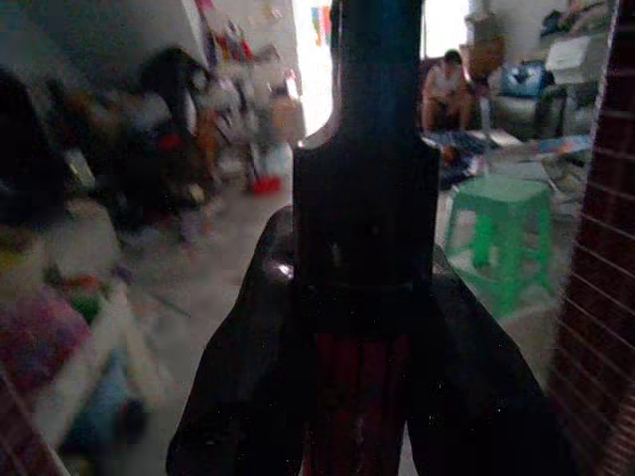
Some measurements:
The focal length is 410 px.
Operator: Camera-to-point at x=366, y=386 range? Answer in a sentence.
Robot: The depth is 7.1 cm.
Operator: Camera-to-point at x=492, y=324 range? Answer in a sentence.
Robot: The depth is 6.6 cm.
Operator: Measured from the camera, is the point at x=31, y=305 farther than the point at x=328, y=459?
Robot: Yep
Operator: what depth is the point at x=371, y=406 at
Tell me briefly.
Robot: 7.3 cm.
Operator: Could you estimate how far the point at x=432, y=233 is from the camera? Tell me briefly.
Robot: 6.7 cm from the camera.
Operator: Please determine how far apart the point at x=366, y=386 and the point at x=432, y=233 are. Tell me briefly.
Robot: approx 2.9 cm
